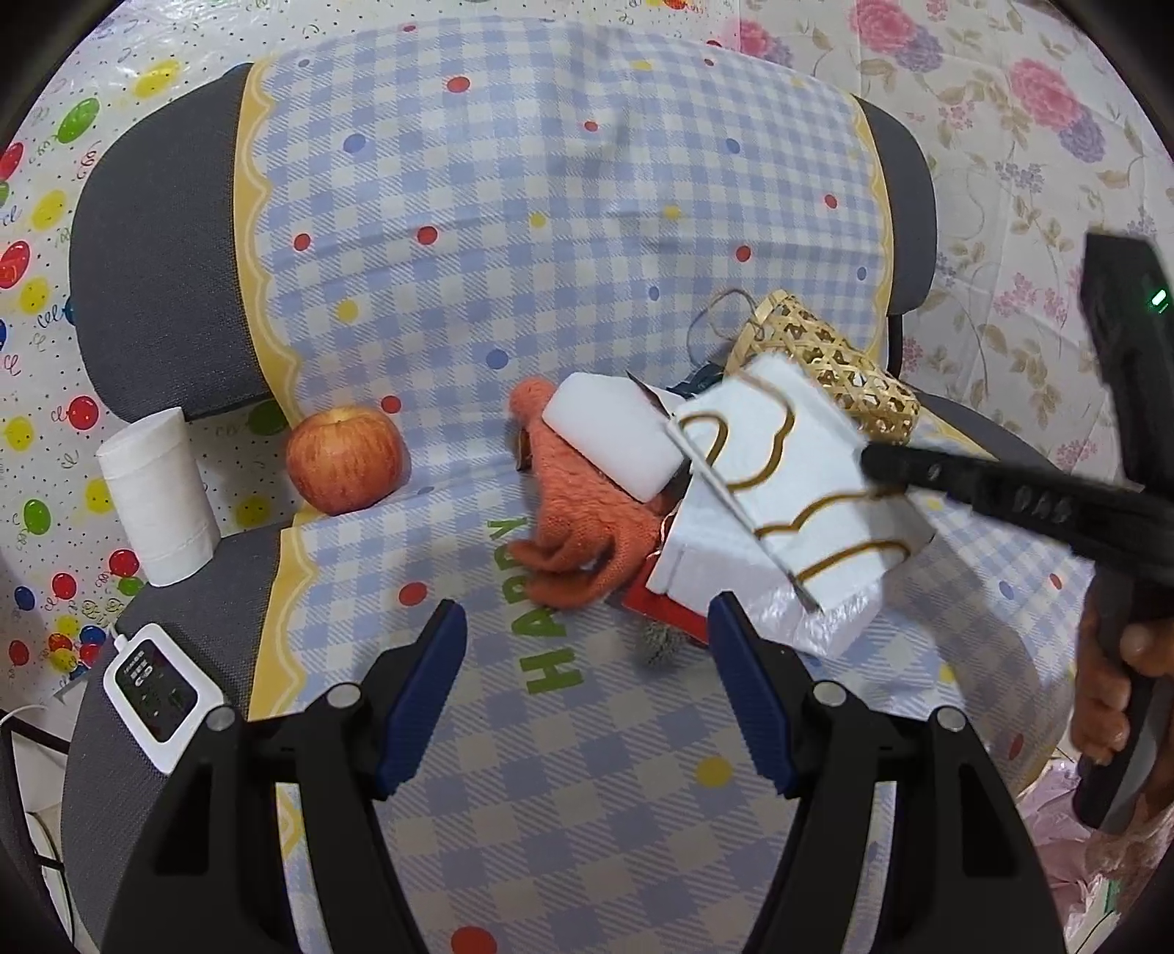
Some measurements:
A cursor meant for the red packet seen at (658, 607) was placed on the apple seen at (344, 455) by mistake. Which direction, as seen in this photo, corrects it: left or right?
Right
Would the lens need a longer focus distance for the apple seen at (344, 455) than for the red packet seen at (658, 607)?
Yes
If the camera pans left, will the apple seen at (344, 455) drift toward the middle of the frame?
Yes
